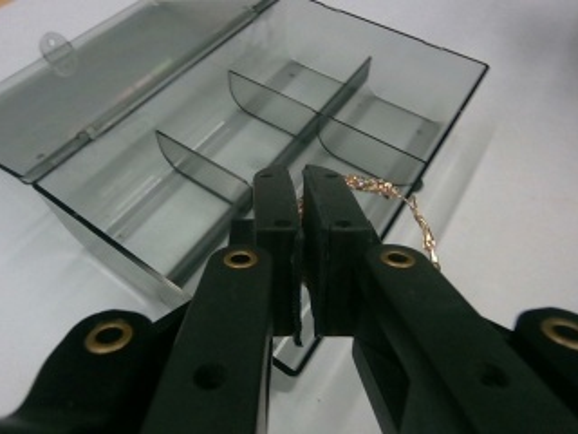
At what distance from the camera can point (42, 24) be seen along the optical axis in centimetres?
28.6

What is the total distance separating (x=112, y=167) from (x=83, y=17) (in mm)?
188

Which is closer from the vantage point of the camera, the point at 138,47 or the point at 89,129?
the point at 89,129

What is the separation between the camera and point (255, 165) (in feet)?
0.711

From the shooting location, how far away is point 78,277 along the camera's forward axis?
175 mm

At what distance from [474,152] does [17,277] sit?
0.814 feet

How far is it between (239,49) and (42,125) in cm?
12.5

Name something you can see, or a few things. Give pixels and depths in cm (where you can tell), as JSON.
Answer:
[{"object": "box", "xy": [264, 136], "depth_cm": 22.9}, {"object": "chain", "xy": [425, 228]}]

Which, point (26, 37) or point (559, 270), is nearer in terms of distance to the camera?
point (559, 270)

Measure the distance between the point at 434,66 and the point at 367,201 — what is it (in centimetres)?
8.3

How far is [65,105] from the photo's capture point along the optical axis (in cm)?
23.4

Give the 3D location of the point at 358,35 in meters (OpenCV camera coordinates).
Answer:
(0.040, -0.105, 0.228)

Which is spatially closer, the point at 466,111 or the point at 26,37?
the point at 466,111

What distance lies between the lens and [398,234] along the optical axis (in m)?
0.197

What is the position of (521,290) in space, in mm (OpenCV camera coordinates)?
(106, 33, 184)

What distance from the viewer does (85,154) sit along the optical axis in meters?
0.164

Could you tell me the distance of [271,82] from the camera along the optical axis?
257 millimetres

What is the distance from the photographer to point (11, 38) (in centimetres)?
27.4
